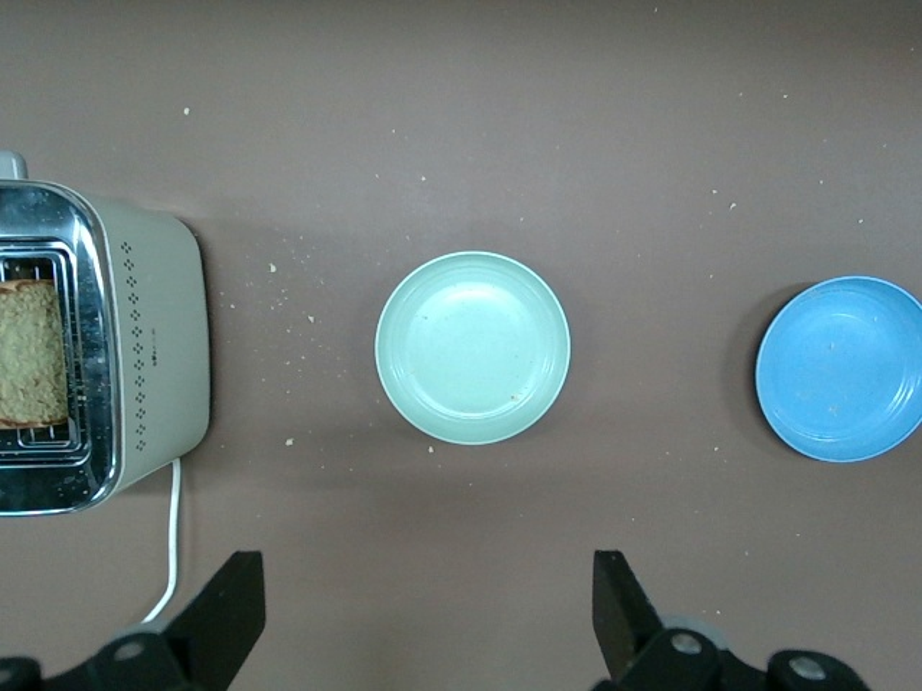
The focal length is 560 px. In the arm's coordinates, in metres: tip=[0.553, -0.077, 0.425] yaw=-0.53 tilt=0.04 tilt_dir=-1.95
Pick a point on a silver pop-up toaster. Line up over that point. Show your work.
Silver pop-up toaster: pixel (123, 265)
Spot straight below the gripper: (453, 358)
Gap right in the picture ≈ -0.248 m
Gap up in the picture ≈ 0.099 m
Picture right, in the arm's axes = (cos(yaw), sin(yaw)) = (cos(-0.53), sin(-0.53)) = (0.863, -0.506)
Picture up, in the arm's axes = (-sin(yaw), cos(yaw)) = (0.506, 0.863)
Move = gap right × picture right + gap up × picture up = -0.248 × (0.863, -0.506) + 0.099 × (0.506, 0.863) = (-0.164, 0.211) m
Goal = tip + move = (0.553, -0.077) + (-0.164, 0.211) = (0.389, 0.134) m
Length of the move = √((-0.164)² + 0.211²) = 0.267 m
Lined up to begin with (within 0.02 m)? 0.267 ≥ 0.02, so no
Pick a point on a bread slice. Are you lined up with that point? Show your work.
Bread slice: pixel (33, 373)
Spot straight below the gripper: (453, 358)
Gap right in the picture ≈ -0.299 m
Gap up in the picture ≈ 0.023 m, after correcting for the viewing angle (in raw pixels, the point is below the landing spot)
Picture right, in the arm's axes = (cos(yaw), sin(yaw)) = (cos(-0.53), sin(-0.53)) = (0.863, -0.506)
Picture up, in the arm's axes = (-sin(yaw), cos(yaw)) = (0.506, 0.863)
Move = gap right × picture right + gap up × picture up = -0.299 × (0.863, -0.506) + 0.023 × (0.506, 0.863) = (-0.246, 0.171) m
Goal = tip + move = (0.553, -0.077) + (-0.246, 0.171) = (0.307, 0.094) m
Length of the move = √((-0.246)² + 0.171²) = 0.300 m
Lined up (within 0.02 m)? 0.300 ≥ 0.02, so no
